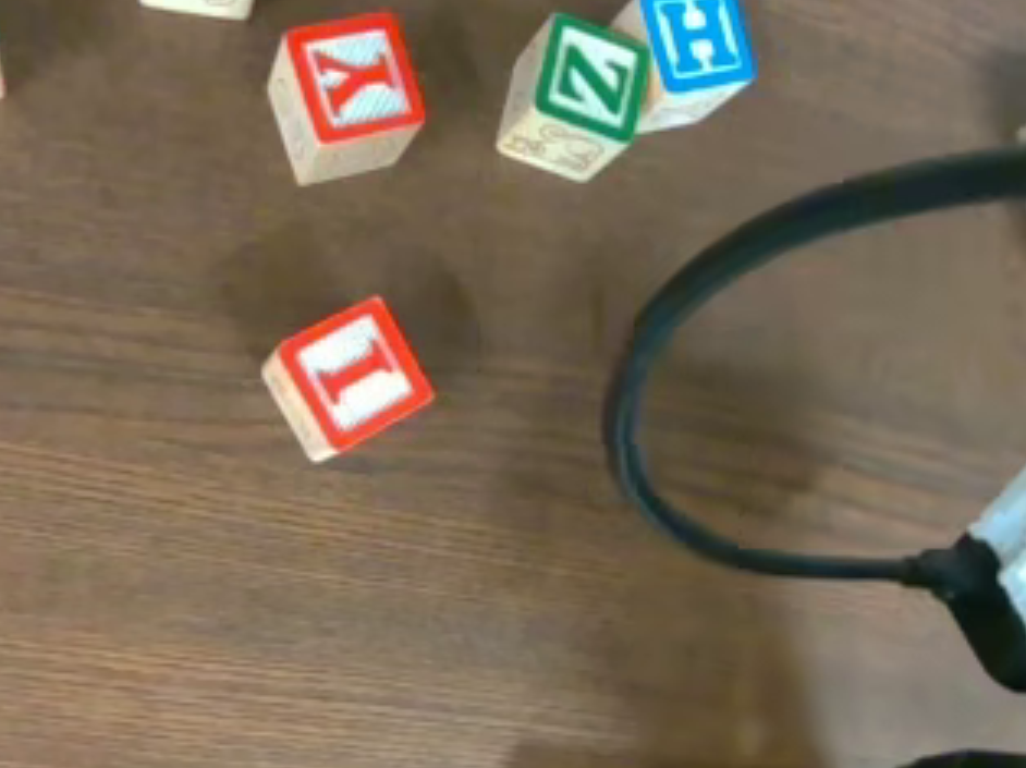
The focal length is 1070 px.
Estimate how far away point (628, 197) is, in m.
0.32
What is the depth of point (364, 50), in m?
0.27
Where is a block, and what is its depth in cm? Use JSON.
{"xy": [341, 86], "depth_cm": 26.7}
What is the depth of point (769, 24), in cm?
34.1
